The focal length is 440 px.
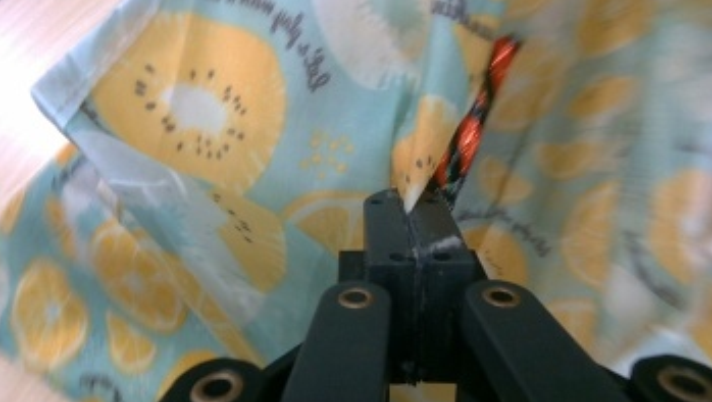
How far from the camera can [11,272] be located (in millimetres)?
252

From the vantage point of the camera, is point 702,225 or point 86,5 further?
point 86,5

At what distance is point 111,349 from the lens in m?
0.23

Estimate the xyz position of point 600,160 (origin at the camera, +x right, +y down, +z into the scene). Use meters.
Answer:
(0.128, -0.021, 0.227)

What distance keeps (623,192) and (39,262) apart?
1.034 feet

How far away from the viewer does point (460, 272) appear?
0.08m

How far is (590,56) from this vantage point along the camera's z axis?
23.5 cm

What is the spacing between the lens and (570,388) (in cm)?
5.2

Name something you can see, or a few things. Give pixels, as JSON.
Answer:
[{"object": "packet", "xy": [468, 133]}]

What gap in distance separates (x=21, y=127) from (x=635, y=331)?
0.40 meters

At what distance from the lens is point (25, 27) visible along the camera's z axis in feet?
1.19

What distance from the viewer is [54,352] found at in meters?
0.23

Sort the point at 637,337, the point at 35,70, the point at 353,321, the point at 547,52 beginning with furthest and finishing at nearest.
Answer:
the point at 35,70
the point at 547,52
the point at 637,337
the point at 353,321

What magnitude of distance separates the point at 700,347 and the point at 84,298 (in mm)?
304

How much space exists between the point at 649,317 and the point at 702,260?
37 millimetres

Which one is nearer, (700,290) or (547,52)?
(700,290)

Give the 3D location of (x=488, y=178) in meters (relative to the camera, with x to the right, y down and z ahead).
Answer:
(0.071, -0.012, 0.237)

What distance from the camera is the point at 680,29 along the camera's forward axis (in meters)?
0.23
